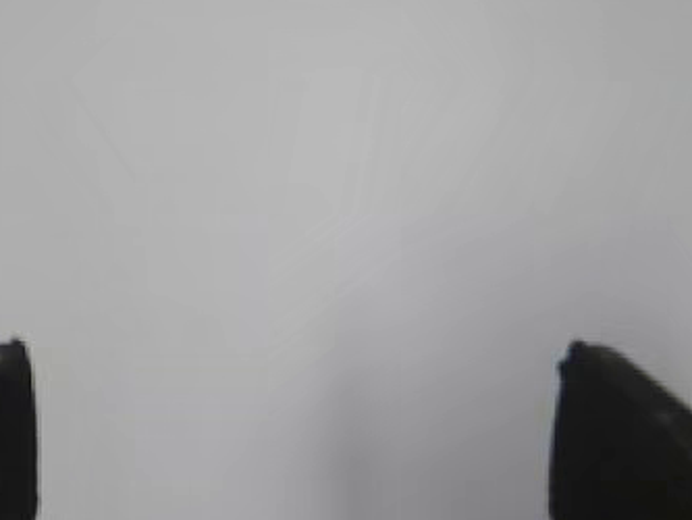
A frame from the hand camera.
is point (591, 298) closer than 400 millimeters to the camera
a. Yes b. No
a
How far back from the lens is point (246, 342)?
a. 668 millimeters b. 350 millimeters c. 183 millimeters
b
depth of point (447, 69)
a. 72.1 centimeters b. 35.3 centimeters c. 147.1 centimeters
b
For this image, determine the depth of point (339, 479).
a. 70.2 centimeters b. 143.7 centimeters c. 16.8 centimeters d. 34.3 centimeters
d
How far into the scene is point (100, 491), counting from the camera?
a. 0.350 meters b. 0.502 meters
a
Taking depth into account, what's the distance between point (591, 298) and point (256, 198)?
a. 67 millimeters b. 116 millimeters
b
